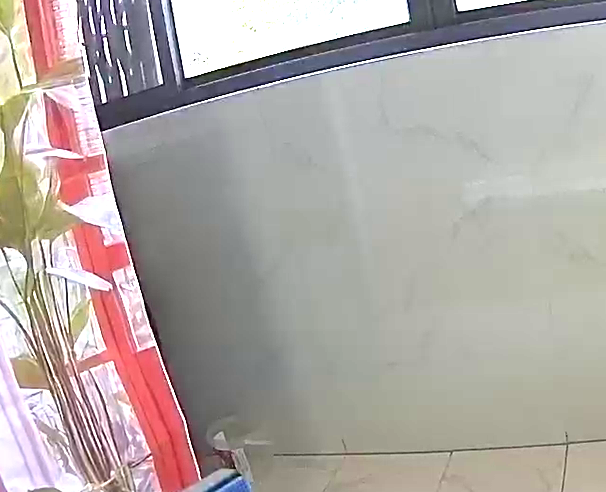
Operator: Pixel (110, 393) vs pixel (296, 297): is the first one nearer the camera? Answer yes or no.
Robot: yes
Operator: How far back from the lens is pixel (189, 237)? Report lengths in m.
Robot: ~1.90 metres
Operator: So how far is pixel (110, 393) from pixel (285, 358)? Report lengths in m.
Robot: ~0.76 metres
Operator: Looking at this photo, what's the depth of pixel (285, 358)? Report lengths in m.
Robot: ~1.86 metres
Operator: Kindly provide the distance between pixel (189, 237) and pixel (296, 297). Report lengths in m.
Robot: ~0.35 metres
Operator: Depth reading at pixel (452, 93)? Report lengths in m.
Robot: ~1.52 metres
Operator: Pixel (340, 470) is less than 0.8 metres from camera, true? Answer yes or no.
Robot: no
